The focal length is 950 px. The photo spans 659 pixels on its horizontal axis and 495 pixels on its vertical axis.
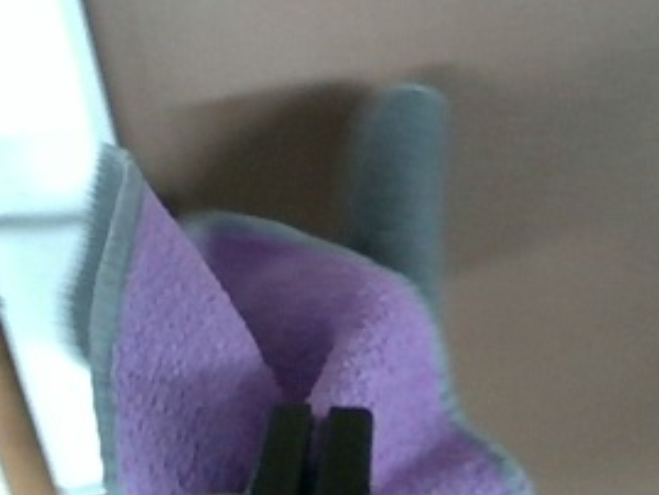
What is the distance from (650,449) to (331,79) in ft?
0.684

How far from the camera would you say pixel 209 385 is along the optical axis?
0.697 feet

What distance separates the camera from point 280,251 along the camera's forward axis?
11.43 inches

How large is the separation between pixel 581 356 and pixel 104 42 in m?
0.223

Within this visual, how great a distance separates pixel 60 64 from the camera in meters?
0.332

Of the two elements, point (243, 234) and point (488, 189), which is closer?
point (243, 234)

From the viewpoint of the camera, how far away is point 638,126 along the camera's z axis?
1.160 feet

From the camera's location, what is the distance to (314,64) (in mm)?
340

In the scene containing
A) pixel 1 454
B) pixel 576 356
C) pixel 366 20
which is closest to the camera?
pixel 1 454

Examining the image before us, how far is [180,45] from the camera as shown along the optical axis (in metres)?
0.335

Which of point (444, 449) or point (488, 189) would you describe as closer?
point (444, 449)

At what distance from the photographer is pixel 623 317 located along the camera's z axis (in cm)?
38.3

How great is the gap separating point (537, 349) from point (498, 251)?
4.6 centimetres

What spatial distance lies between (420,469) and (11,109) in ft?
0.663

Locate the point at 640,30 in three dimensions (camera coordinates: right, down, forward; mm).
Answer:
(116, -80, 340)

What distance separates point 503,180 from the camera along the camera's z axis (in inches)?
14.15

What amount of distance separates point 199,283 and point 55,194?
5.96 inches

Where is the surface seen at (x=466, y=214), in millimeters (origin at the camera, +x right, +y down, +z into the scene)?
(53, -13, 364)

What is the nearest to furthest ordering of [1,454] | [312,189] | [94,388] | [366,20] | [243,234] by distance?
[94,388], [1,454], [243,234], [366,20], [312,189]

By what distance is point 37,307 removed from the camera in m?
0.367

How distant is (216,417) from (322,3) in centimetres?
17.3

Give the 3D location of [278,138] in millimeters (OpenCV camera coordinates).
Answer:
(-19, -41, 350)

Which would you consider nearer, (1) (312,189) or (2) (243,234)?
(2) (243,234)
